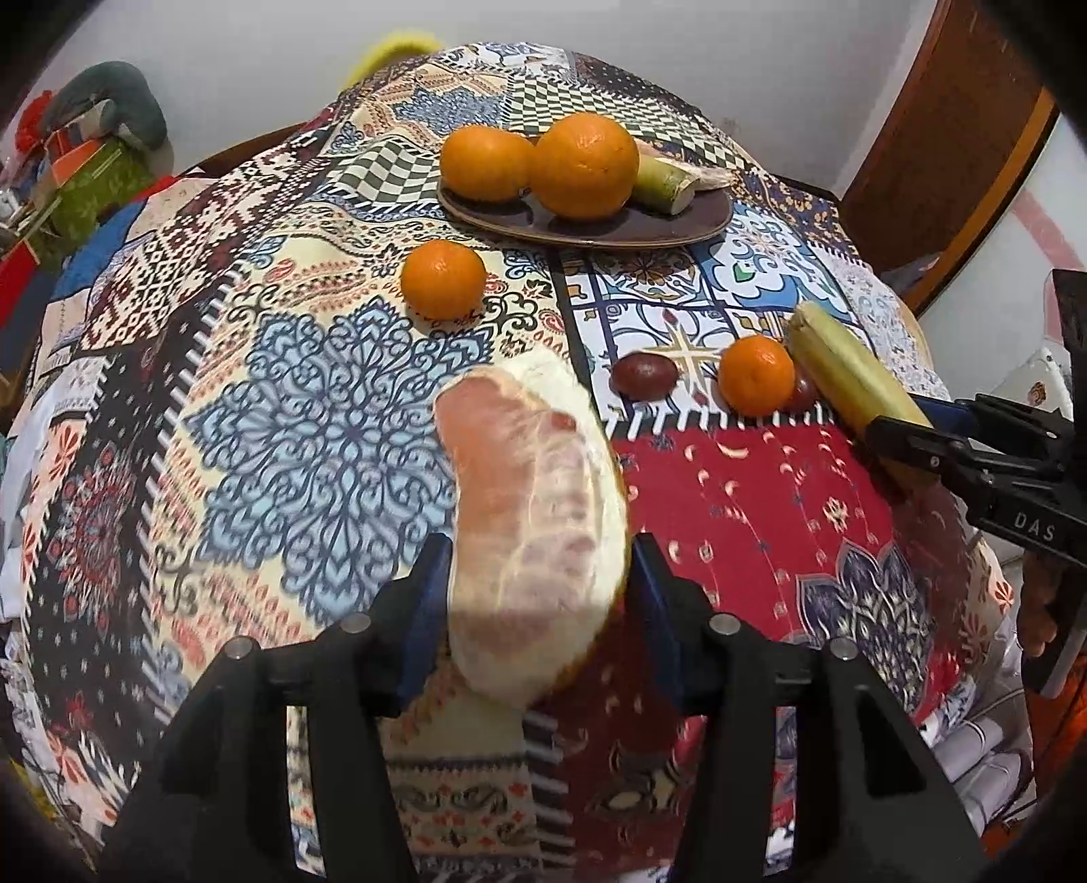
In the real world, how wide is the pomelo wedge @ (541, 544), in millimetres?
47 millimetres.

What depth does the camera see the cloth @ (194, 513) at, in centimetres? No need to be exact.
11 centimetres.

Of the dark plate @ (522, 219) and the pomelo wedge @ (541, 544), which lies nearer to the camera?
The pomelo wedge.

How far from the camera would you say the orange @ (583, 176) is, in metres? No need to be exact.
0.18 metres.

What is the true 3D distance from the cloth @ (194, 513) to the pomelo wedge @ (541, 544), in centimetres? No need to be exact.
12 centimetres.

